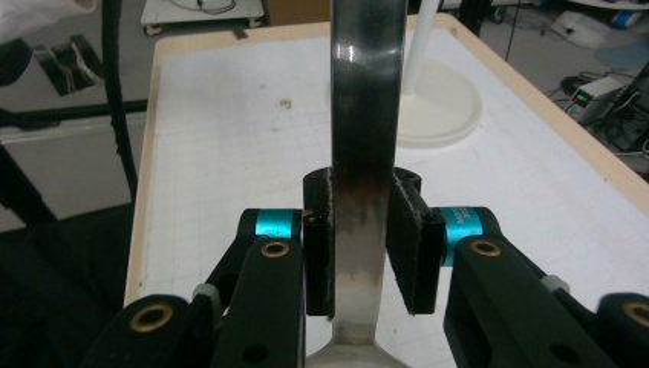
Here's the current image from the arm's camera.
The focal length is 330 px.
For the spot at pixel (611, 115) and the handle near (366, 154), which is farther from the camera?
spot at pixel (611, 115)
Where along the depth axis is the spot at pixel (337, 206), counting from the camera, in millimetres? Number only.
83
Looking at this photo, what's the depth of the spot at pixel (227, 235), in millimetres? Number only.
320
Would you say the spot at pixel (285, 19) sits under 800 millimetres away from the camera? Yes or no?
No
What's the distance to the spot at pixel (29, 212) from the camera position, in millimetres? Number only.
523
